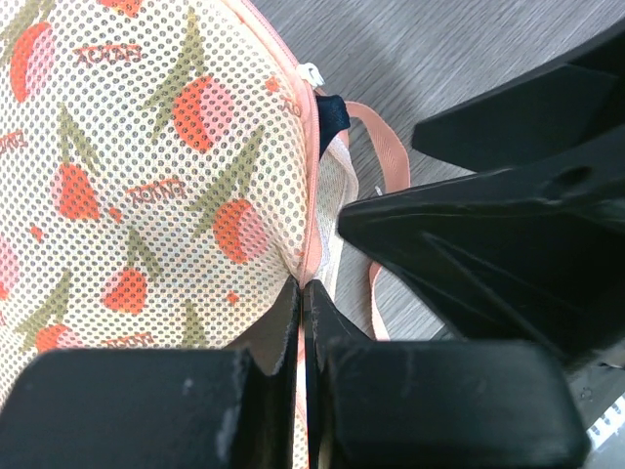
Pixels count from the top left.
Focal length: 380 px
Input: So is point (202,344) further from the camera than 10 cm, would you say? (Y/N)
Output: Y
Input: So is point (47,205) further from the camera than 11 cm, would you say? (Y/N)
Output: Y
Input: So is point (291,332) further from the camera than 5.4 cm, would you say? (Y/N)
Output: Y
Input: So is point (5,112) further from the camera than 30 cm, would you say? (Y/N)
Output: N
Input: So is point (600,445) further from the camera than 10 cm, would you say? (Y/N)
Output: Y
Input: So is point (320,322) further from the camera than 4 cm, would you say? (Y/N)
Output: Y
